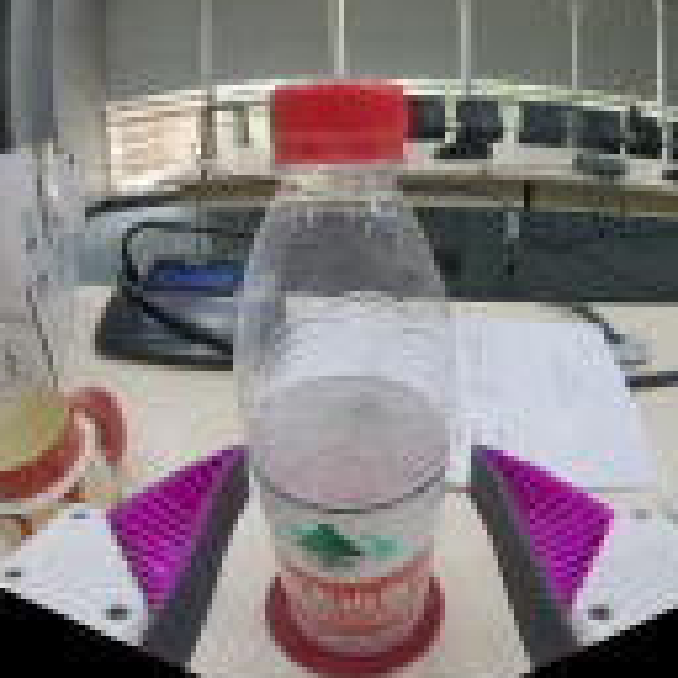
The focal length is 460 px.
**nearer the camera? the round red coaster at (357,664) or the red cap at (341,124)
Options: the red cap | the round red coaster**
the red cap

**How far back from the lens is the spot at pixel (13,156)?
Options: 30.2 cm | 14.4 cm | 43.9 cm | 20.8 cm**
30.2 cm

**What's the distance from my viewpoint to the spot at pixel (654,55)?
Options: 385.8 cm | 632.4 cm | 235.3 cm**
385.8 cm

